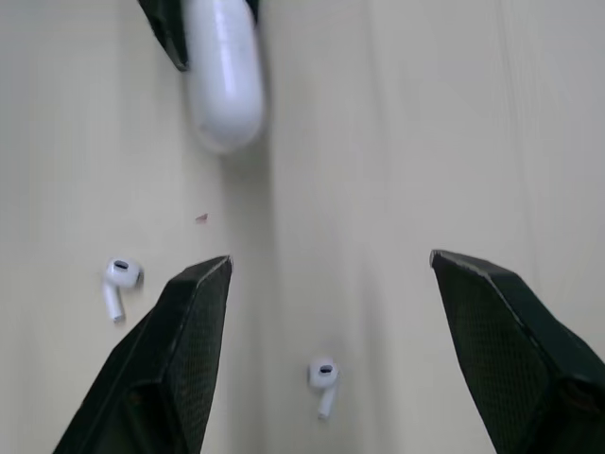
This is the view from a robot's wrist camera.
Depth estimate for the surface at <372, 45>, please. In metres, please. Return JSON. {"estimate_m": 0.250}
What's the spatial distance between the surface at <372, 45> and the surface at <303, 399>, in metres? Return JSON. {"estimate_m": 0.229}
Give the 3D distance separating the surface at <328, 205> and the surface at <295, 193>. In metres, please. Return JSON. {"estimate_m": 0.022}
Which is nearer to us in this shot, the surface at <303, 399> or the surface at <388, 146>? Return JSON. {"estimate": "surface at <303, 399>"}
